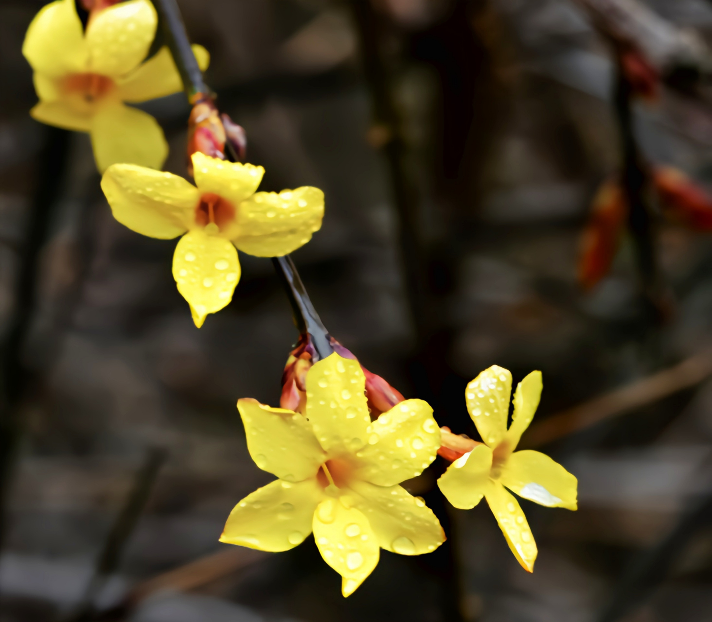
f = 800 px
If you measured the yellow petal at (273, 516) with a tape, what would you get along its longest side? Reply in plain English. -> In real life, the yellow petal at (273, 516) is about 0.012 meters long.
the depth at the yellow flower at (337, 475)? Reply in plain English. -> From the look of it, the yellow flower at (337, 475) is 0.092 meters from the camera.
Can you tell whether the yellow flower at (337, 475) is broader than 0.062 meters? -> No
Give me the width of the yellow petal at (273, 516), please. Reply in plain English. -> From the image, the width of the yellow petal at (273, 516) is estimated at 0.007 meters.
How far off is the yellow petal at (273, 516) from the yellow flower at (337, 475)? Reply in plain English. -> A straight line from the yellow flower at (337, 475) to the yellow petal at (273, 516) would be 0.009 meters long.
